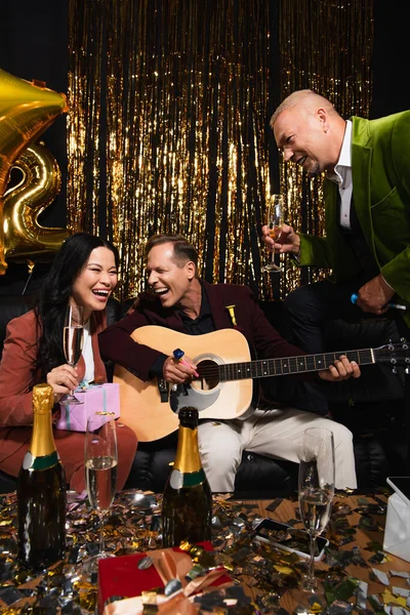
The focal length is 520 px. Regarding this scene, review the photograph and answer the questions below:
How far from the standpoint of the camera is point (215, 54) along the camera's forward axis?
3279 mm

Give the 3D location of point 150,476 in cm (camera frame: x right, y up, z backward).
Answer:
(-23, -70, -218)

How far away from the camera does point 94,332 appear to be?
241cm

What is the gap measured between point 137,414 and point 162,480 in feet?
1.00

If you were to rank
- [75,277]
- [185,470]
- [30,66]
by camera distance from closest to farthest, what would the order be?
[185,470] < [75,277] < [30,66]

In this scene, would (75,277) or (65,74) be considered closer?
(75,277)

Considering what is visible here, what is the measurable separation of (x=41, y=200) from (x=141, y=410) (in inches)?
55.1

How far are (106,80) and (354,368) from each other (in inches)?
91.1

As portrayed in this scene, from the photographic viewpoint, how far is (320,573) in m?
1.00

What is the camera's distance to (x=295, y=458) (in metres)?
2.22

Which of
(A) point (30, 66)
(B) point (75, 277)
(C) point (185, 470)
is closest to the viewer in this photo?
(C) point (185, 470)

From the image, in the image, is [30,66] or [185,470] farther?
[30,66]

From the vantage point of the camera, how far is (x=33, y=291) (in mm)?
3104

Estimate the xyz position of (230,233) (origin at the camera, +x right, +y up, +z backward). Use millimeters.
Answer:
(158, 468, -3303)

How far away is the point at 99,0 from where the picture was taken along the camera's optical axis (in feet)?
10.4

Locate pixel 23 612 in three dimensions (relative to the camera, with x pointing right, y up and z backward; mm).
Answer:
(-305, -512, -879)

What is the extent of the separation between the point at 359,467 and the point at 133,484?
982mm

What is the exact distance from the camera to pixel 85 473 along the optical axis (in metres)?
1.00

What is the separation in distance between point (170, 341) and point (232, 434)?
0.51 meters

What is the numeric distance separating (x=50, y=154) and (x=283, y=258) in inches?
60.5

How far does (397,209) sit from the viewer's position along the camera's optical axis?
206 centimetres

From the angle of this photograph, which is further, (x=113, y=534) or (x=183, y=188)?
(x=183, y=188)

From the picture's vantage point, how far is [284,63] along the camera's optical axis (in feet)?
10.9
